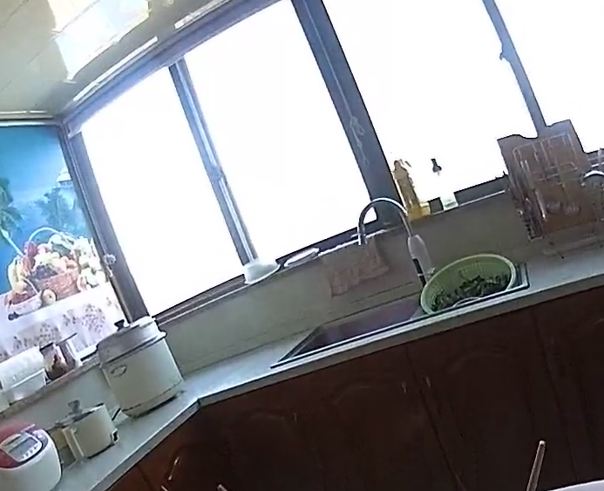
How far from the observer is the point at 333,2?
7.034 ft

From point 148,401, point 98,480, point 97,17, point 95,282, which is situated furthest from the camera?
point 95,282

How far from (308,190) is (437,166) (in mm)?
591

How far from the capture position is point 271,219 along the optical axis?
236.7cm

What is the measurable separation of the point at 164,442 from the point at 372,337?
0.690m

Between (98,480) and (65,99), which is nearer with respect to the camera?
(98,480)

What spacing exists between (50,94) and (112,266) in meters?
0.950

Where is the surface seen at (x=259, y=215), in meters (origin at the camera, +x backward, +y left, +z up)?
(-2.387, 0.189, 0.135)

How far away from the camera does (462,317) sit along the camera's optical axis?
1.348m

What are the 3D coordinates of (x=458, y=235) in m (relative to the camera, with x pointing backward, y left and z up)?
(-1.847, -0.546, 0.045)

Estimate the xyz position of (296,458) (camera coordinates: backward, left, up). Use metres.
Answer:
(-1.583, 0.026, -0.657)

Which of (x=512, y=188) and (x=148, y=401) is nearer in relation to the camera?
(x=512, y=188)

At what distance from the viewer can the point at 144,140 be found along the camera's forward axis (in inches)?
99.87

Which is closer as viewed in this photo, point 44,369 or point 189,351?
point 44,369

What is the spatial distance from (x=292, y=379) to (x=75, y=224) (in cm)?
153.2

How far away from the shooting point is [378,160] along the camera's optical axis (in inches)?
84.02

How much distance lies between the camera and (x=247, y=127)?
2358 mm

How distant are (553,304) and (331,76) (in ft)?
4.443

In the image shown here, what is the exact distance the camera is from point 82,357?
2.148 meters

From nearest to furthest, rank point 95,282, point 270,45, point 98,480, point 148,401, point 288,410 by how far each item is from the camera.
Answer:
point 98,480 < point 288,410 < point 148,401 < point 270,45 < point 95,282

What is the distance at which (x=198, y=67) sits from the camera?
240.9cm

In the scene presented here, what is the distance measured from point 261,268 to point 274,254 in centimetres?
13.6

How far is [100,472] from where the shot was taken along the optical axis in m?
1.292
